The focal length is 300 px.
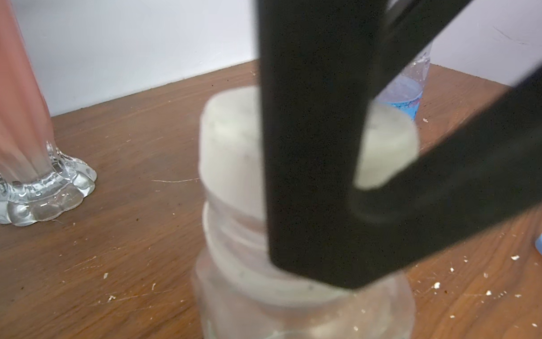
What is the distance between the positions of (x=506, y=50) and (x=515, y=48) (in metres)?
0.013

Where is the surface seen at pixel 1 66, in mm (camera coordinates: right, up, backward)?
(-193, 68, -243)

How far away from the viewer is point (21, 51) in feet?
0.841

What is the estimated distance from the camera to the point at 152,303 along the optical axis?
21.9cm

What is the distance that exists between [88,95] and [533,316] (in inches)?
23.80

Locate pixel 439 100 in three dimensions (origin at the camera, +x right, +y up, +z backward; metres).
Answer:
(0.272, 0.102, -0.476)

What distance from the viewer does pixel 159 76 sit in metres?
0.563

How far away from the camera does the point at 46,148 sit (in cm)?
29.3

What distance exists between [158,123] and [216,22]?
0.241 metres

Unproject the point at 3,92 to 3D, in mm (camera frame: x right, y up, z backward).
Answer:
(-198, 52, -249)

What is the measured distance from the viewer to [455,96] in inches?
19.17

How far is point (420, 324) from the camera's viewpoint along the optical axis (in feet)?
0.632

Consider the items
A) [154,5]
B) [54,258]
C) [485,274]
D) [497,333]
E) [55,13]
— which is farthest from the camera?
[154,5]

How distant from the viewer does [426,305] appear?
0.203m

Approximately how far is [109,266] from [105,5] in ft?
1.257

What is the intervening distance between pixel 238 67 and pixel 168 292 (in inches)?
18.81

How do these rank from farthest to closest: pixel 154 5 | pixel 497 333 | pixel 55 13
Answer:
1. pixel 154 5
2. pixel 55 13
3. pixel 497 333

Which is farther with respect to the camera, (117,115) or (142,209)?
(117,115)

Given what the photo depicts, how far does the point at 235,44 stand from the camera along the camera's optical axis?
0.620 metres

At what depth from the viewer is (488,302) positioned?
20.2cm

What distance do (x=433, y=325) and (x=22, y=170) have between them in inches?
14.04

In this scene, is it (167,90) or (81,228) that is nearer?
(81,228)

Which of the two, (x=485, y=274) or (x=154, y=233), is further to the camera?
(x=154, y=233)
